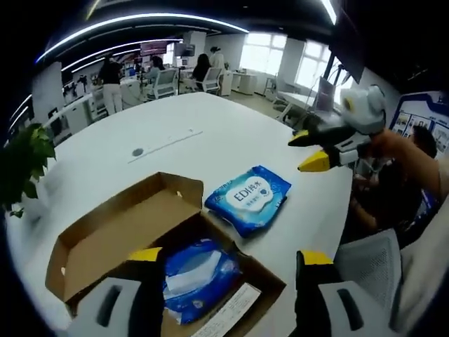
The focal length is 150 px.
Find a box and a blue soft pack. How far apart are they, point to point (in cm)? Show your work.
Box: at (156, 213), depth ≈ 21.3 cm
Blue soft pack: at (250, 199), depth ≈ 28.8 cm
Gap in the image plane ≈ 15.7 cm
Depth gap = 28.8 − 21.3 = 7.5 cm
Straight-line distance = √(gap in the image plane² + depth gap²) = √(15.7² + 7.5²) = 17.4 cm
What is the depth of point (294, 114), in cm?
208.3
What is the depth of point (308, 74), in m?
2.860
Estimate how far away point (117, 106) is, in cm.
169.6
